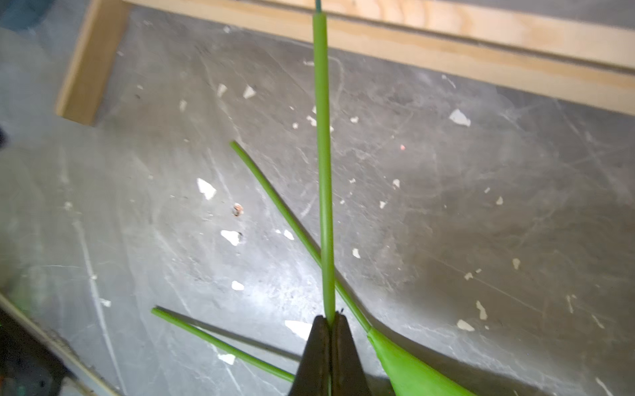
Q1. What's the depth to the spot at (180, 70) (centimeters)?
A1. 22.4 centimeters

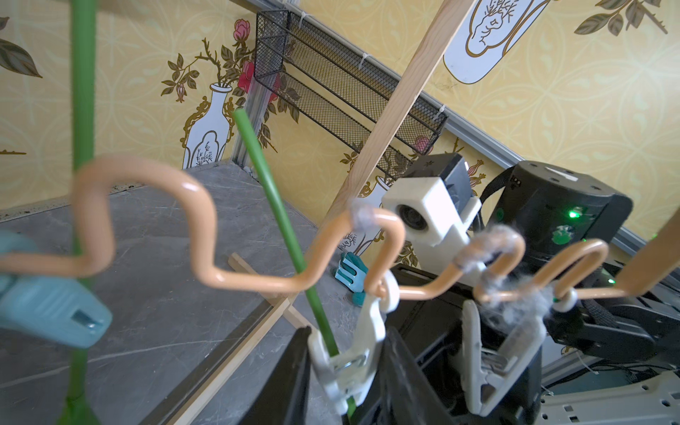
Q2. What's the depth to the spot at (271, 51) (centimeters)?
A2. 58.5 centimeters

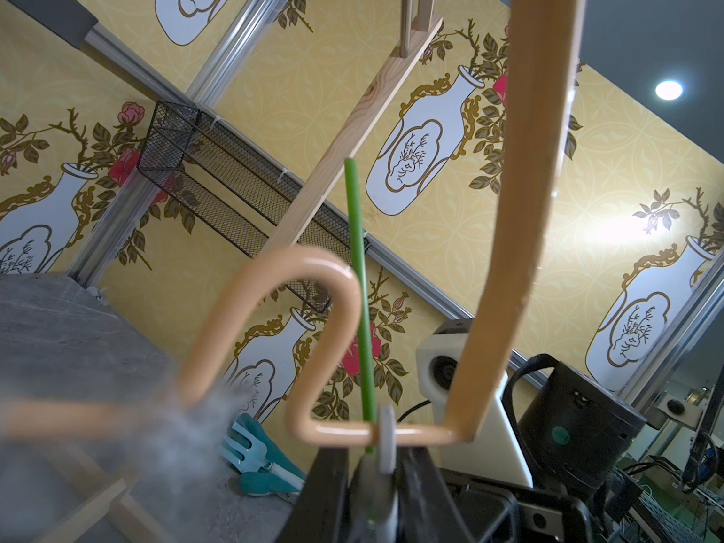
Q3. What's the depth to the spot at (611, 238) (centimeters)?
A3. 62.6 centimeters

